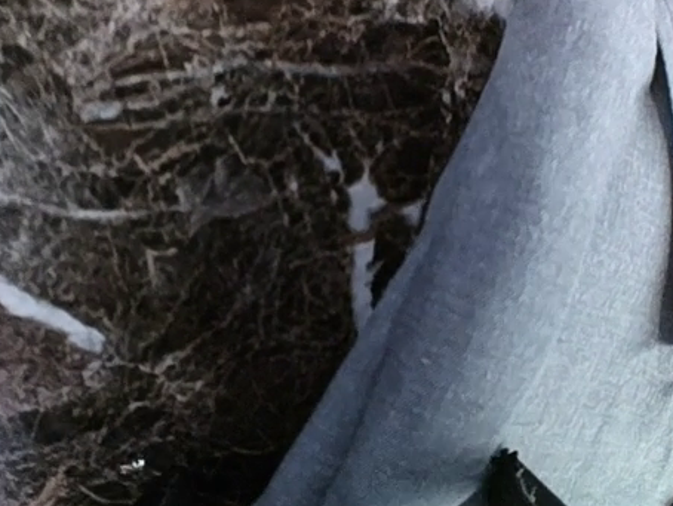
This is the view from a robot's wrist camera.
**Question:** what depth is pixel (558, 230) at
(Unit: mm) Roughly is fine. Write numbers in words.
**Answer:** Sixty-eight millimetres.

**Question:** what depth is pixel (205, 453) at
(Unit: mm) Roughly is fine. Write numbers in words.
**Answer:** Ninety-nine millimetres.

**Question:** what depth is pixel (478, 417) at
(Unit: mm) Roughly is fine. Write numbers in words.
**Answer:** Seventy-six millimetres.

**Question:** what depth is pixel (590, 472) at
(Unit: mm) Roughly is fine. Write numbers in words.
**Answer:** One hundred four millimetres.

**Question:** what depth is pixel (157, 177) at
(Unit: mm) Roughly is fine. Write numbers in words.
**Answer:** Eighty-four millimetres.

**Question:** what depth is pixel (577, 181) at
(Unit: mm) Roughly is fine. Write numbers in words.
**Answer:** Sixty-nine millimetres.

